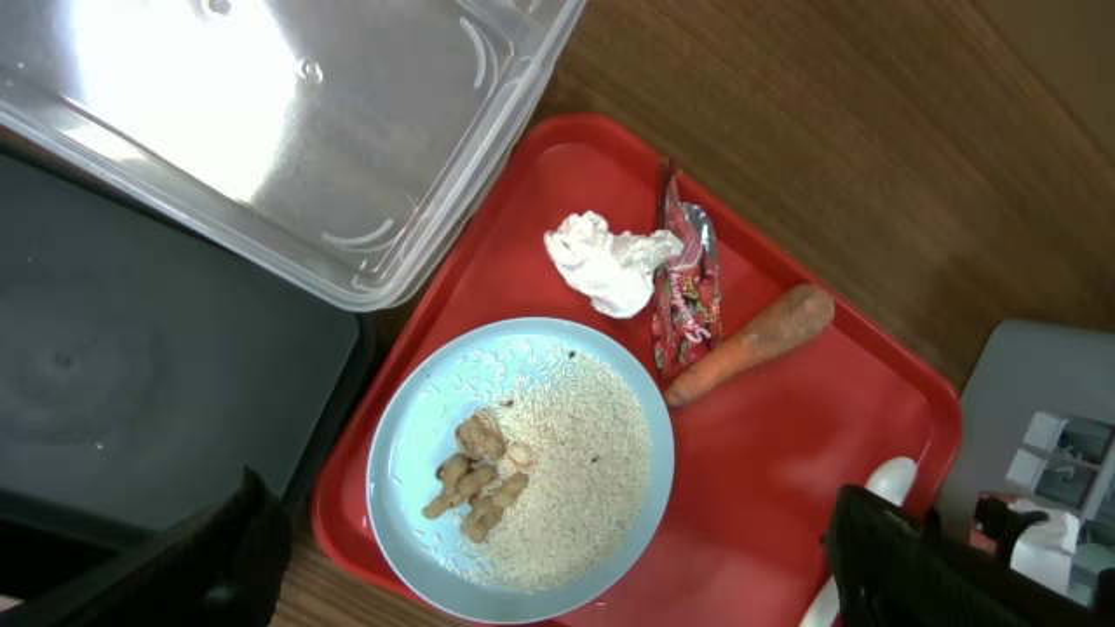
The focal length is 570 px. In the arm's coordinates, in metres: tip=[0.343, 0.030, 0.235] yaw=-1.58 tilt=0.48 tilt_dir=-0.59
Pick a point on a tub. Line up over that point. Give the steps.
Tub: pixel (262, 121)
Going straight down, the gripper lands at: (441, 351)
Offset right in the picture ≈ -0.093 m
Offset up in the picture ≈ 0.122 m
Picture right, in the arm's axes = (cos(yaw), sin(yaw)) = (cos(-1.58), sin(-1.58)) = (-0.009, -1.000)
Picture up, in the arm's axes = (-sin(yaw), cos(yaw)) = (1.000, -0.009)
Move = offset right · picture right + offset up · picture up = -0.093 · (-0.009, -1.000) + 0.122 · (1.000, -0.009) = (0.123, 0.092) m
New position = tip + move = (0.343, 0.030) + (0.123, 0.092) = (0.466, 0.122) m
Length of the move = √(0.123² + 0.092²) = 0.154 m
Already lined up (within 0.02 m)? 0.154 ≥ 0.02, so no
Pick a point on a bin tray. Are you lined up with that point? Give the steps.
Bin tray: pixel (121, 401)
Going straight down, the gripper lands at: (441, 351)
Offset right in the picture ≈ -0.162 m
Offset up in the picture ≈ -0.023 m
Picture right, in the arm's axes = (cos(yaw), sin(yaw)) = (cos(-1.58), sin(-1.58)) = (-0.009, -1.000)
Picture up, in the arm's axes = (-sin(yaw), cos(yaw)) = (1.000, -0.009)
Move = offset right · picture right + offset up · picture up = -0.162 · (-0.009, -1.000) + (-0.023) · (1.000, -0.009) = (-0.022, 0.162) m
New position = tip + move = (0.343, 0.030) + (-0.022, 0.162) = (0.321, 0.192) m
Length of the move = √((-0.022)² + 0.162²) = 0.163 m
Lined up (within 0.02 m)? 0.163 ≥ 0.02, so no
